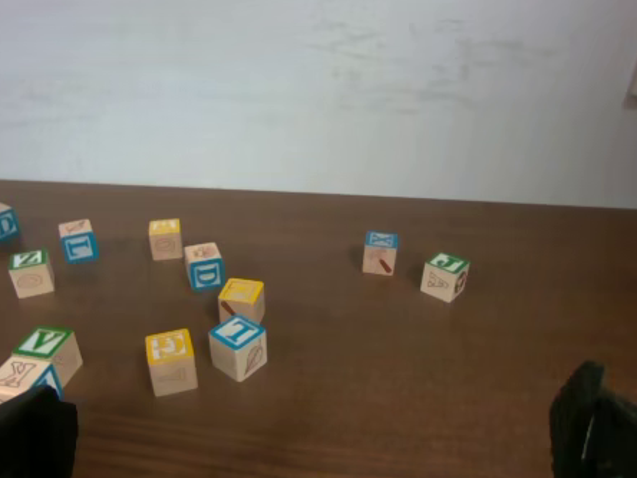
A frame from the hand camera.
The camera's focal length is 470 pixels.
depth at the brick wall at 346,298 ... not found
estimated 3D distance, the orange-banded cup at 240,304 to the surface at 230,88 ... orange-banded cup not found
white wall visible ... yes
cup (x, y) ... not in this picture
